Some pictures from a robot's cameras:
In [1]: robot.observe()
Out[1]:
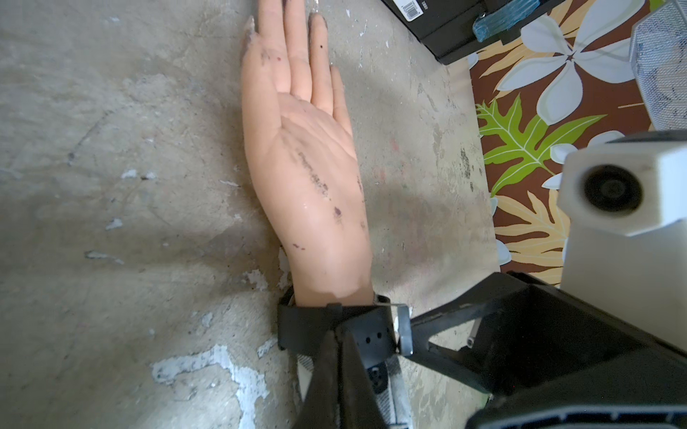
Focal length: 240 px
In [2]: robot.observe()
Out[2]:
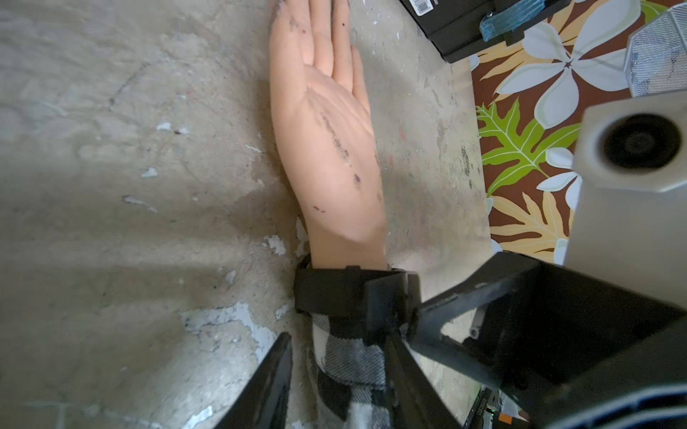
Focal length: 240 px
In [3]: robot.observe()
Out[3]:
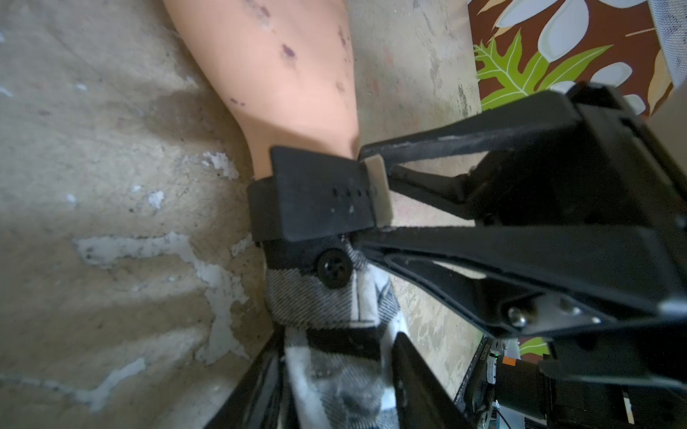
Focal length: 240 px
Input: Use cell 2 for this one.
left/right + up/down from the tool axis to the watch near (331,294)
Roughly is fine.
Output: left: 5 millimeters, up: 2 millimeters
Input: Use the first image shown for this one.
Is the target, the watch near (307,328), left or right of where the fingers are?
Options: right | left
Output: left
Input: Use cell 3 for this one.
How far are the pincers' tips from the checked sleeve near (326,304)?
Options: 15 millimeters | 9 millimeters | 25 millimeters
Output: 25 millimeters
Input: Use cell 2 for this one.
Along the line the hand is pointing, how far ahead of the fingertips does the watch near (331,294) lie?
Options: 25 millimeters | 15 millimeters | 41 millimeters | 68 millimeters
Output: 25 millimeters
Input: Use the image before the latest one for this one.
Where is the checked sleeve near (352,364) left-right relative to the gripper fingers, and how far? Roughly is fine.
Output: right: 5 millimeters
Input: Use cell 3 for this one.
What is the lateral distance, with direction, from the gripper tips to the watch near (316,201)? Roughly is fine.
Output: left: 8 millimeters
